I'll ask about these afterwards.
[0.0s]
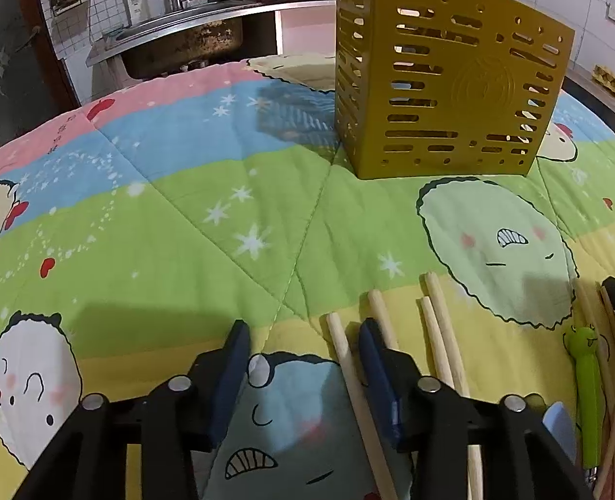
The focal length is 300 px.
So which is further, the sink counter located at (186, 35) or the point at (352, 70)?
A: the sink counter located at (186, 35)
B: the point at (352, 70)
A
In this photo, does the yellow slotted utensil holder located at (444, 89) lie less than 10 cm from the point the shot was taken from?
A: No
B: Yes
A
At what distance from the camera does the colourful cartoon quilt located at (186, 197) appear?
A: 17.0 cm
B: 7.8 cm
A
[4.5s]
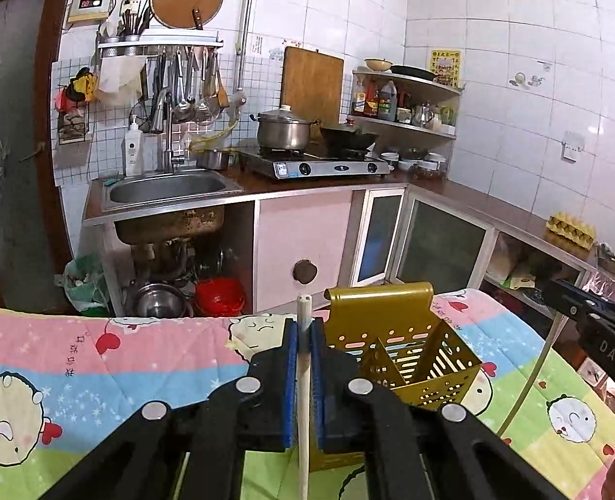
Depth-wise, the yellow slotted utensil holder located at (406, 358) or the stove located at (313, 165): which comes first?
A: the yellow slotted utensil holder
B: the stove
A
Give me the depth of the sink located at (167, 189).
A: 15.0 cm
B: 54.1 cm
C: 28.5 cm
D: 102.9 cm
D
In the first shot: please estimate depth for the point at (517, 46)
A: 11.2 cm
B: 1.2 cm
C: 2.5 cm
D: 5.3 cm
A
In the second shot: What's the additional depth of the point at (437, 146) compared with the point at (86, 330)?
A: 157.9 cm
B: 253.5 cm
A
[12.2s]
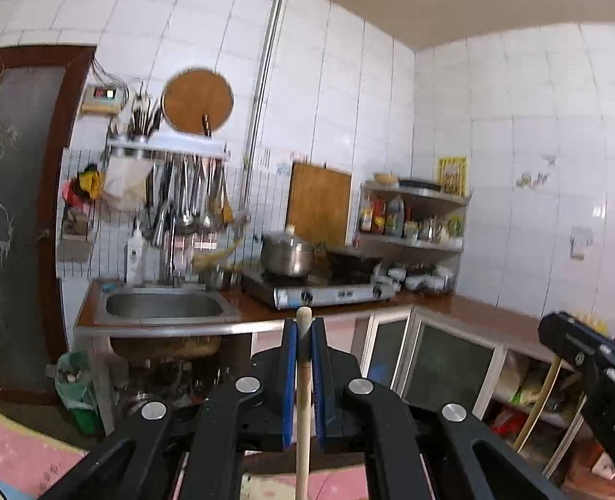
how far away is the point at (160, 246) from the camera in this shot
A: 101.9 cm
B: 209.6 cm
A
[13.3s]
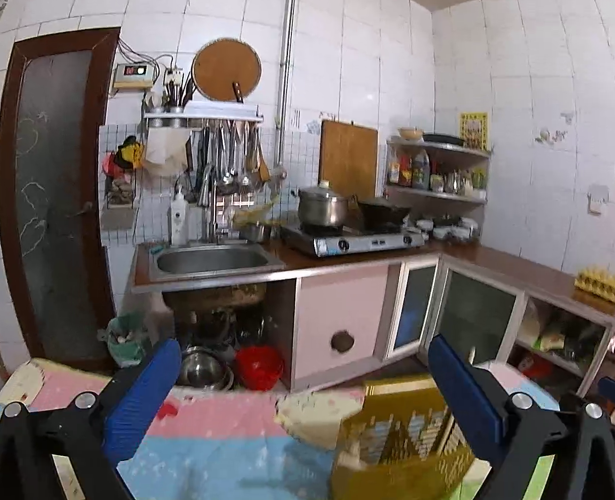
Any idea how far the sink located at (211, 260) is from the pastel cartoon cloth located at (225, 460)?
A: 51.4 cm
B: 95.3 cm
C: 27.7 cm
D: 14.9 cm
B
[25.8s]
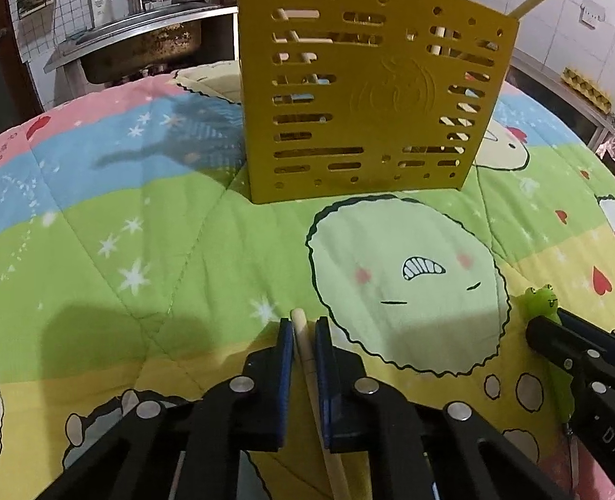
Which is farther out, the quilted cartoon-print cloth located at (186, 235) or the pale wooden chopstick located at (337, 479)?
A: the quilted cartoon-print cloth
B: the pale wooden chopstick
A
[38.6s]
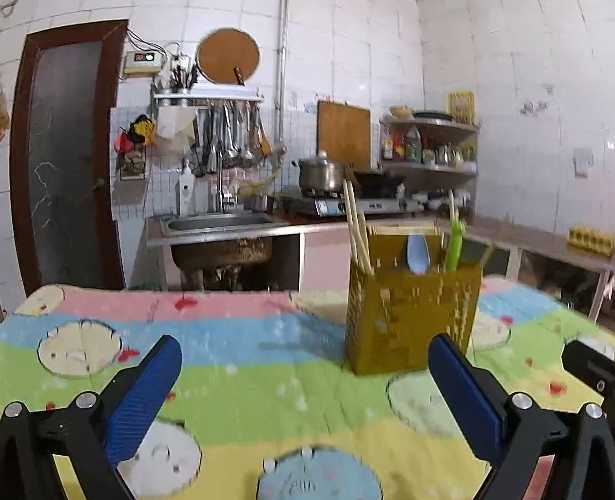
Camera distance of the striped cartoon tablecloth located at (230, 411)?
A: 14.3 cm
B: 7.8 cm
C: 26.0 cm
C
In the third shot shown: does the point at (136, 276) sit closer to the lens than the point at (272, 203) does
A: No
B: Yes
B
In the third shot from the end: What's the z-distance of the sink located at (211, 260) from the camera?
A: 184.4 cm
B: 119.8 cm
B
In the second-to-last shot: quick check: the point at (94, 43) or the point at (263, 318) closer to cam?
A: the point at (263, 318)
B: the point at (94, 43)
A
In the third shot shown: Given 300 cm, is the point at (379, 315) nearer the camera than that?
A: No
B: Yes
B
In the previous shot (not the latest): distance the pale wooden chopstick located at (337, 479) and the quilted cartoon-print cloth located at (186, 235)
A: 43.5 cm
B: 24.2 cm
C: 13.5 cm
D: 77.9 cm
C
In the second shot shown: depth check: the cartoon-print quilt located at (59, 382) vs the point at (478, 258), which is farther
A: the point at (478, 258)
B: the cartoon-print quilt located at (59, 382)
A
